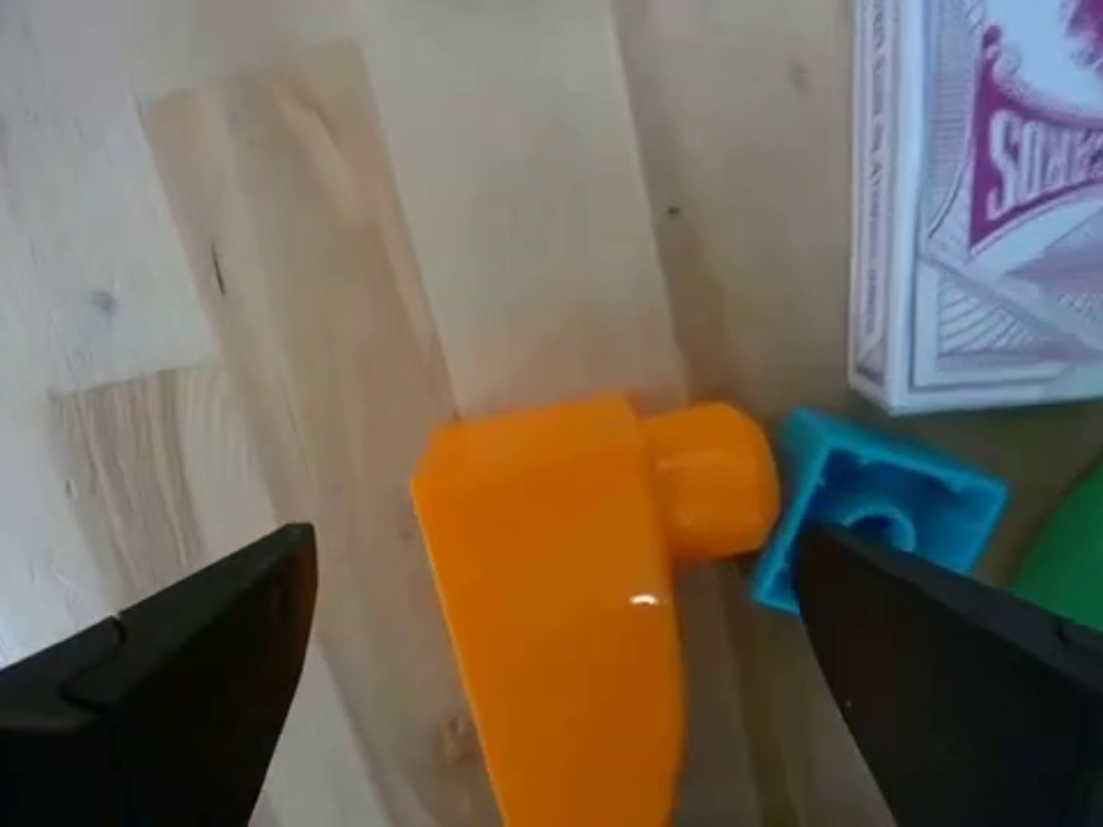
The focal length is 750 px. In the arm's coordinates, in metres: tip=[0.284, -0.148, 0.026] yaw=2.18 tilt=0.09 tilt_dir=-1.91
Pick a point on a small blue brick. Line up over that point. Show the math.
Small blue brick: at (878, 518)
Spot straight below the gripper: (560, 528)
Gap right in the image: about 0.053 m
Gap up in the image: about -0.002 m
Image right, in the arm's axes = (cos(yaw), sin(yaw)) = (cos(2.18), sin(2.18)) = (-0.572, 0.820)
Image up, in the arm's axes = (-sin(yaw), cos(yaw)) = (-0.820, -0.572)
Move = gap right * image right + gap up * image up = 0.053 * (-0.572, 0.820) + (-0.002) * (-0.820, -0.572) = (-0.029, 0.045) m
Target = tip + move = (0.284, -0.148) + (-0.029, 0.045) = (0.255, -0.103) m
Length of the move = sqrt((-0.029)^2 + 0.045^2) = 0.054 m
Lined up before moving (within 0.02 m)? 0.054 >= 0.02, so no
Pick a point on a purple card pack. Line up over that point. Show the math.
Purple card pack: at (1039, 207)
Spot straight below the gripper: (560, 528)
Gap right in the image: about 0.071 m
Gap up in the image: about 0.048 m
Image right, in the arm's axes = (cos(yaw), sin(yaw)) = (cos(2.18), sin(2.18)) = (-0.572, 0.820)
Image up, in the arm's axes = (-sin(yaw), cos(yaw)) = (-0.820, -0.572)
Move = gap right * image right + gap up * image up = 0.071 * (-0.572, 0.820) + 0.048 * (-0.820, -0.572) = (-0.080, 0.031) m
Target = tip + move = (0.284, -0.148) + (-0.080, 0.031) = (0.204, -0.117) m
Length of the move = sqrt((-0.080)^2 + 0.031^2) = 0.086 m
Lined up before moving (within 0.02 m)? 0.086 >= 0.02, so no
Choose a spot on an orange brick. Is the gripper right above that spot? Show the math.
Orange brick: at (557, 598)
Spot straight below the gripper: (560, 528)
Gap right in the image: about -0.001 m
Gap up in the image: about -0.012 m
Image right, in the arm's axes = (cos(yaw), sin(yaw)) = (cos(2.18), sin(2.18)) = (-0.572, 0.820)
Image up, in the arm's axes = (-sin(yaw), cos(yaw)) = (-0.820, -0.572)
Move = gap right * image right + gap up * image up = -0.001 * (-0.572, 0.820) + (-0.012) * (-0.820, -0.572) = (0.010, 0.006) m
Target = tip + move = (0.284, -0.148) + (0.010, 0.006) = (0.294, -0.142) m
Length of the move = sqrt(0.010^2 + 0.006^2) = 0.012 m
Lined up (within 0.02 m)? 0.012 < 0.02, so yes
